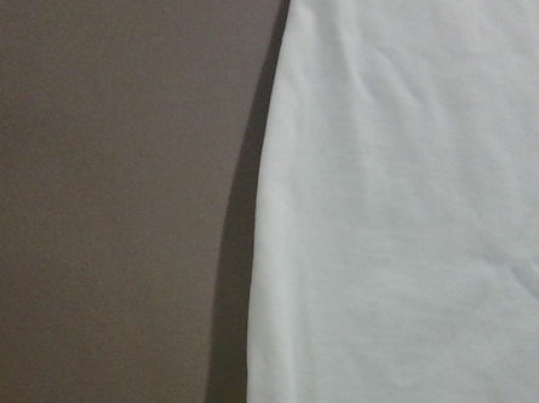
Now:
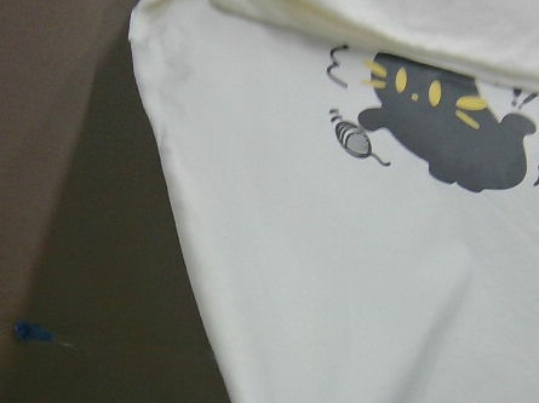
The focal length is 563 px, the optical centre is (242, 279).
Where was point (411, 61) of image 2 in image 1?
out of view
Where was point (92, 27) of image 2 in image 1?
out of view
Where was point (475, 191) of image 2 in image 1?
out of view
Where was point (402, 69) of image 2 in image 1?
out of view
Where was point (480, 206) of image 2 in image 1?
out of view
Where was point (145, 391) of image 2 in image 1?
out of view
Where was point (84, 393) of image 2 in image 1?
out of view
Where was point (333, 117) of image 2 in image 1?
out of view
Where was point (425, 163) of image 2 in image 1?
out of view
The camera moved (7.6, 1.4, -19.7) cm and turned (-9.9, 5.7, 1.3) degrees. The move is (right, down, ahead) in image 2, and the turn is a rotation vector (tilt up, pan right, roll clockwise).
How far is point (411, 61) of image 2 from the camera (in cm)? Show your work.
Same point in image 1: out of view, so can't triangulate
Depth ≈ 39.7 cm
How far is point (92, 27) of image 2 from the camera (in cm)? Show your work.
Same point in image 1: out of view, so can't triangulate
Depth ≈ 37.2 cm
